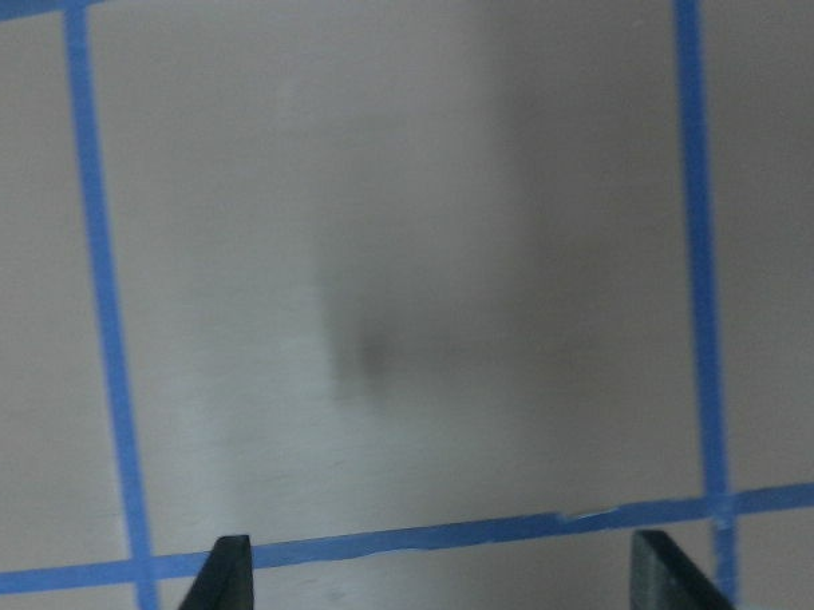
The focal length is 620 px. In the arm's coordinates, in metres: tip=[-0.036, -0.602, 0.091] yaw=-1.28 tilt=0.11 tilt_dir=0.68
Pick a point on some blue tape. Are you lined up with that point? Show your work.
Blue tape: pixel (107, 315)
Where the gripper would land: (431, 458)
Error right in the image ≈ -0.135 m
Error up in the image ≈ 0.063 m
Image right, in the arm's axes = (cos(yaw), sin(yaw)) = (cos(-1.28), sin(-1.28)) = (0.287, -0.958)
Image up, in the arm's axes = (-sin(yaw), cos(yaw)) = (0.958, 0.287)
Move = error right × image right + error up × image up = -0.135 × (0.287, -0.958) + 0.063 × (0.958, 0.287) = (0.022, 0.147) m
Goal = tip + move = (-0.036, -0.602) + (0.022, 0.147) = (-0.014, -0.455) m
Length of the move = √(0.022² + 0.147²) = 0.149 m
Lined up (within 0.02 m)? 0.149 ≥ 0.02, so no
